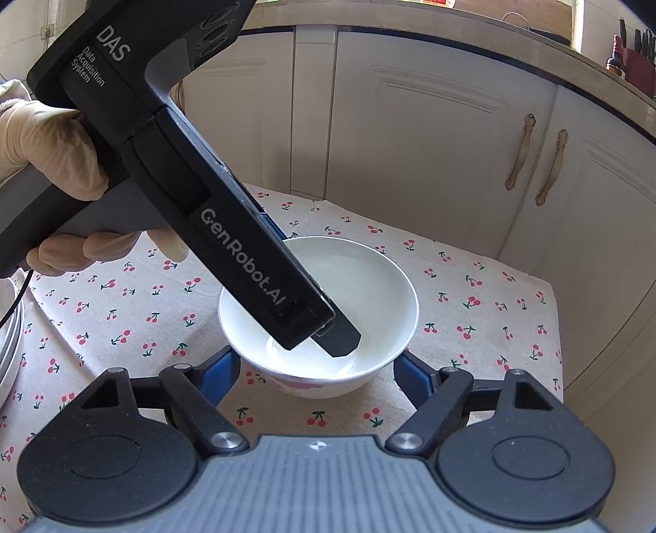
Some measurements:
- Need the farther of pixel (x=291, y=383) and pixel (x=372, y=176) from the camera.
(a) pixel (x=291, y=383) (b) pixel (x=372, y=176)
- b
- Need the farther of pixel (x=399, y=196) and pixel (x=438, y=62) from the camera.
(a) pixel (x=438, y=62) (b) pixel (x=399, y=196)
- b
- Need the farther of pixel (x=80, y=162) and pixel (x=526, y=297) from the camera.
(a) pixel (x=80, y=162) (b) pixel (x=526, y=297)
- b
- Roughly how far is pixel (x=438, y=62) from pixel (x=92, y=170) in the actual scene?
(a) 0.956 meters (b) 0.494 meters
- b
